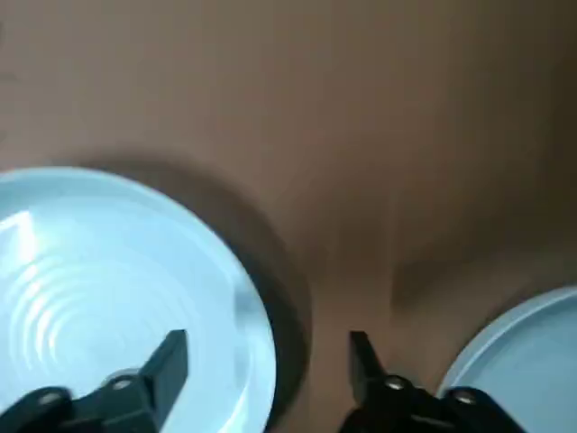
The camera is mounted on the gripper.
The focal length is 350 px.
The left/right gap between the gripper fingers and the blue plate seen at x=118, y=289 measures 8 cm to the left.
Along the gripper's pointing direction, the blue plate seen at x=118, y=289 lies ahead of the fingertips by 2 cm.
